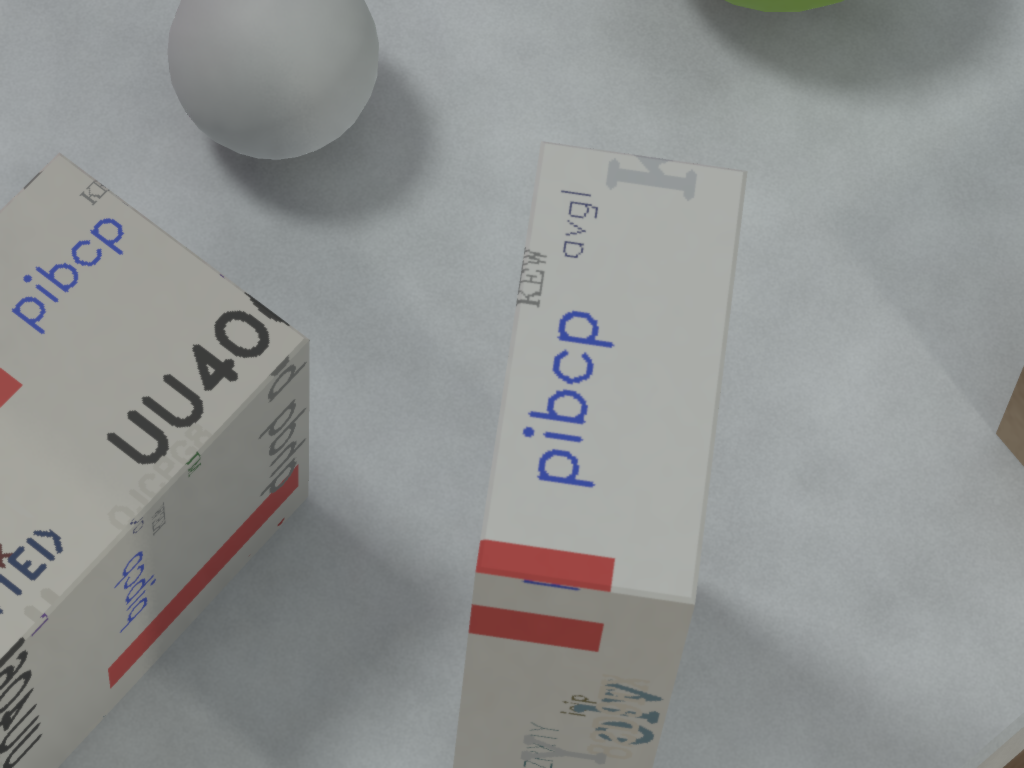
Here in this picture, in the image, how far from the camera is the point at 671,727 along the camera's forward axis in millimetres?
755

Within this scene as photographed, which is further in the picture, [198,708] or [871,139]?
[871,139]

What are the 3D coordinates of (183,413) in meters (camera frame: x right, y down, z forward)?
(-0.065, 0.006, 0.696)

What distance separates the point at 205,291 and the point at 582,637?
14.5cm

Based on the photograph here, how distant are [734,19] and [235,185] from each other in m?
0.13

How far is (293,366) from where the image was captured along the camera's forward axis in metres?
0.71

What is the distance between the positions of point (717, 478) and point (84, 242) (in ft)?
0.52

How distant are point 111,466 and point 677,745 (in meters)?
0.14

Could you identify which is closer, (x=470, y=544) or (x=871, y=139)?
(x=470, y=544)

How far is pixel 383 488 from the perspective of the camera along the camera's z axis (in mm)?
776

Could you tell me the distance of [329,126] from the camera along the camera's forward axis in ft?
2.58

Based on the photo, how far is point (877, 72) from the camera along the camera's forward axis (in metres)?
0.83

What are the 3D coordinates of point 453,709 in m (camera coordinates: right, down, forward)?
(-0.013, 0.070, 0.754)

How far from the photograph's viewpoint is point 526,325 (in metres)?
0.60

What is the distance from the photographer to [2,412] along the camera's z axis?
69.4 centimetres

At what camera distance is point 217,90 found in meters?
0.78

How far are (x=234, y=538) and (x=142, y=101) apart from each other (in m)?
0.12

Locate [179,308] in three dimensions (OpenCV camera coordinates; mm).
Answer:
(-67, -15, 707)

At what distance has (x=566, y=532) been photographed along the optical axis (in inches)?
23.02

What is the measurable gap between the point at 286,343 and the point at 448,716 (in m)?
0.10
